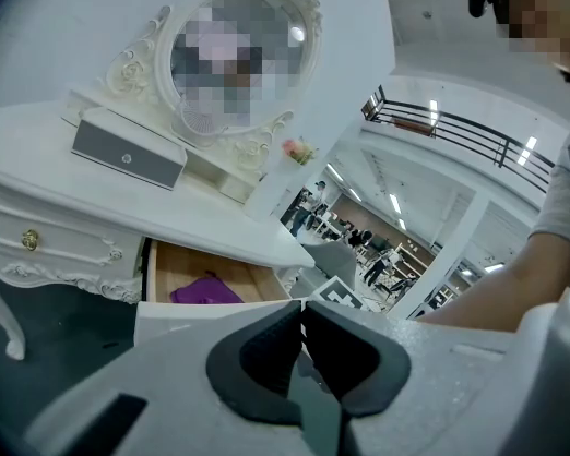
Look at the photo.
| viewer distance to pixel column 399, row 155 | 89.2 inches |
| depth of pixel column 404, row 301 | 68.6 inches |
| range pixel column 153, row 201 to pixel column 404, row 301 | 100.2 inches |
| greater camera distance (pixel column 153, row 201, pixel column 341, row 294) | pixel column 153, row 201 |
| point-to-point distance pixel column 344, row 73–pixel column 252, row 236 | 34.3 inches |
